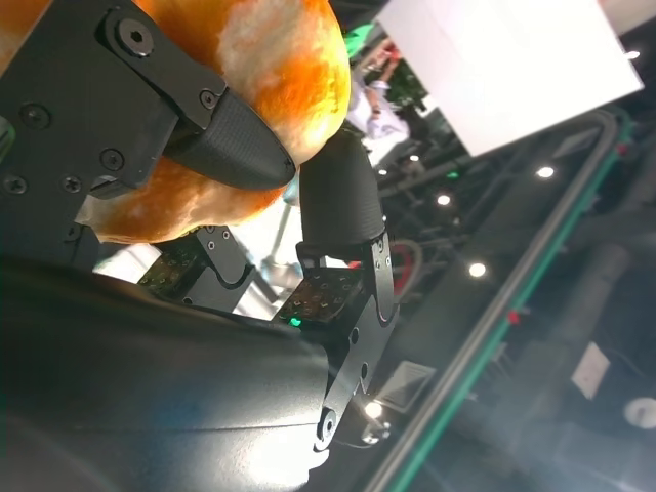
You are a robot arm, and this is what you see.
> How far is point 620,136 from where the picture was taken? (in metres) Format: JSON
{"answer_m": 4.11}
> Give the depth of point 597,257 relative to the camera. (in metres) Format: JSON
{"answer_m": 3.30}
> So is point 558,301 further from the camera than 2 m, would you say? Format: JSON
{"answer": true}
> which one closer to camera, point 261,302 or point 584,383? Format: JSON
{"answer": "point 261,302"}
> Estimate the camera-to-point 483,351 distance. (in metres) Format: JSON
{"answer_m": 3.16}
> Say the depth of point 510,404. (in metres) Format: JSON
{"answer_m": 2.78}
